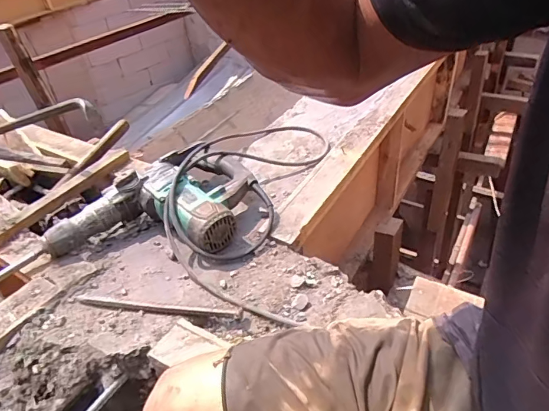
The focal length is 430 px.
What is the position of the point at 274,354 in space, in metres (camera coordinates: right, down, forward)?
(0.000, 0.159, 0.454)

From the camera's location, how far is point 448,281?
247.2 centimetres

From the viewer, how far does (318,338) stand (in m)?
0.471

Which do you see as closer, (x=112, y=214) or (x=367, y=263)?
(x=112, y=214)

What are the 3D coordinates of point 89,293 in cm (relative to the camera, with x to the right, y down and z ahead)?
(-29.5, 14.1, 68.6)

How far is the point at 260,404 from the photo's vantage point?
0.426 meters

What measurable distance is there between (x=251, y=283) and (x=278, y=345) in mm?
226

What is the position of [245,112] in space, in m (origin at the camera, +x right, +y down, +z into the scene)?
(-0.093, -0.296, 1.362)

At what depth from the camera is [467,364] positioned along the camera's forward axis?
1.292ft

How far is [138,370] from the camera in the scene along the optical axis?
60.8 centimetres

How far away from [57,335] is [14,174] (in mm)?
489

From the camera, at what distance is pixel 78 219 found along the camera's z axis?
753 mm

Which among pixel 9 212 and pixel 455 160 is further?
pixel 455 160

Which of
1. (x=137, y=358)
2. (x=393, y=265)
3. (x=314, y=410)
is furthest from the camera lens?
(x=393, y=265)

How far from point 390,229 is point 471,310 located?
0.596 metres

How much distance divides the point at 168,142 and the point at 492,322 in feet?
3.350

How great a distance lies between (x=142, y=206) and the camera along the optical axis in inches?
31.38

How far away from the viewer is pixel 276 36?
26.3 centimetres

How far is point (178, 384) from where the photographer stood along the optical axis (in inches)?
18.00

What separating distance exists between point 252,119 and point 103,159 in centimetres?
56.3

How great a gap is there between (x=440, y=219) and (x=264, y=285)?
126.3cm

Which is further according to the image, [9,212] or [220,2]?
[9,212]

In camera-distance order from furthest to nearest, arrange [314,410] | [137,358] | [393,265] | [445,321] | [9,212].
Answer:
1. [393,265]
2. [9,212]
3. [137,358]
4. [445,321]
5. [314,410]
